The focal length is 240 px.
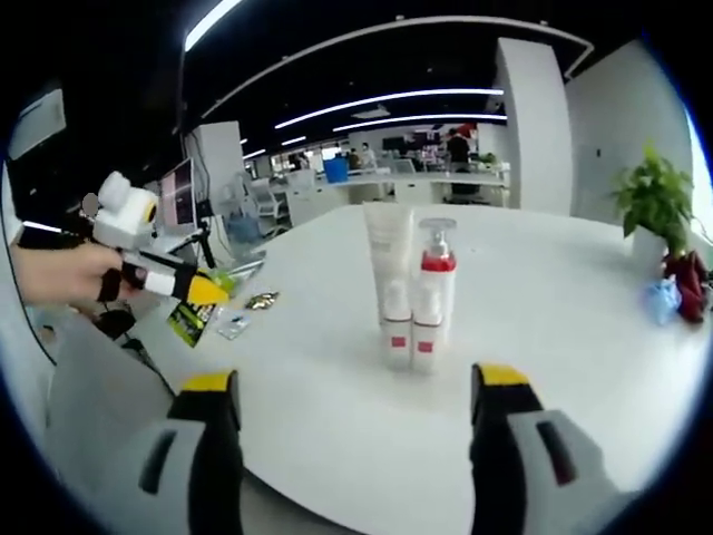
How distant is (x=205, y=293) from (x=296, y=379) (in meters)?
0.151

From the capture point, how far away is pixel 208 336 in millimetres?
355

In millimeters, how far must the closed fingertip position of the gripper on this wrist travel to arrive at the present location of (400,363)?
140

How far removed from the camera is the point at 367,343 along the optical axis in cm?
30.7

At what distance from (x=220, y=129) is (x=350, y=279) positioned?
4.874 meters

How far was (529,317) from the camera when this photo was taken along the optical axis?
0.287 meters

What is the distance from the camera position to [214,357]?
30.4 cm

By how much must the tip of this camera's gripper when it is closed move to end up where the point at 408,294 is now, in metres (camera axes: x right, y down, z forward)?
(0.041, -0.028, 0.095)

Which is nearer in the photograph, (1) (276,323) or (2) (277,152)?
(1) (276,323)

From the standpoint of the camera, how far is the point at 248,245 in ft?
11.180

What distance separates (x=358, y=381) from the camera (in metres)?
0.252

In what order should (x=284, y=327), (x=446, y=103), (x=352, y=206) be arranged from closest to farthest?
1. (x=284, y=327)
2. (x=352, y=206)
3. (x=446, y=103)

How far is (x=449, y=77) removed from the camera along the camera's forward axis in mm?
2817

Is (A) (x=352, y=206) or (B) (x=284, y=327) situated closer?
(B) (x=284, y=327)

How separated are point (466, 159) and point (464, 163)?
0.352 metres

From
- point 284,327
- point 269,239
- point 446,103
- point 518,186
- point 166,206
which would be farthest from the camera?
point 446,103

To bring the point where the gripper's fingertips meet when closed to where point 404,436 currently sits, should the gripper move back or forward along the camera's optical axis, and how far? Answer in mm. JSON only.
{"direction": "forward", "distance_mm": 50}

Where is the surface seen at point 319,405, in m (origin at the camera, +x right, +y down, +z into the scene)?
(-0.039, 0.154, 0.225)

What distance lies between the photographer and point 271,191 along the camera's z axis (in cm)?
324.1

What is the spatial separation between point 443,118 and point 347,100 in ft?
8.247

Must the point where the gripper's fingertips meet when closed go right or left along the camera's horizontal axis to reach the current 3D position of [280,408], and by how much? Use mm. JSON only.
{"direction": "left", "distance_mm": 96}

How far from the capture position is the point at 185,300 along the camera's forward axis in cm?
19.5

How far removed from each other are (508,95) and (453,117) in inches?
138.10

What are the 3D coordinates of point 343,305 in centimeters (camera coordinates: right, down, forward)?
(-1.8, 6.9, 40.1)

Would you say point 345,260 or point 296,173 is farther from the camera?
point 296,173

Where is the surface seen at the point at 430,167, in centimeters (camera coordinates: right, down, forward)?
(143.8, -185.5, 395.7)

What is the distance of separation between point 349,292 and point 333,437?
0.281m
